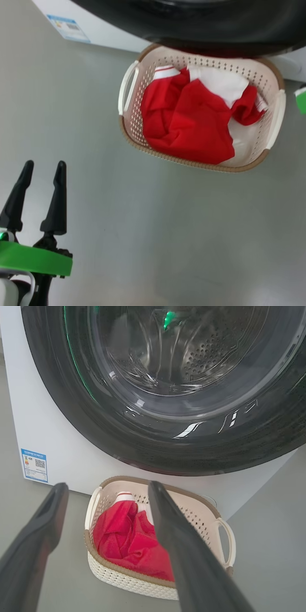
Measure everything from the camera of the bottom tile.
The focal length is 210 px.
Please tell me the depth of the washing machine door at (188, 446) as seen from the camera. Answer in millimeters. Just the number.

404

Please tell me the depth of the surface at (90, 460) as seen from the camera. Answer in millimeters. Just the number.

486

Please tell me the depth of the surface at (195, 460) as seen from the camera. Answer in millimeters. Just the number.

418

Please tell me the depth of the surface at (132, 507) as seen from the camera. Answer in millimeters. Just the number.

464

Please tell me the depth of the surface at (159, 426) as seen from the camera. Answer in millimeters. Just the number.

396

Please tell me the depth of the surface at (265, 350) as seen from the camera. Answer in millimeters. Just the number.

348

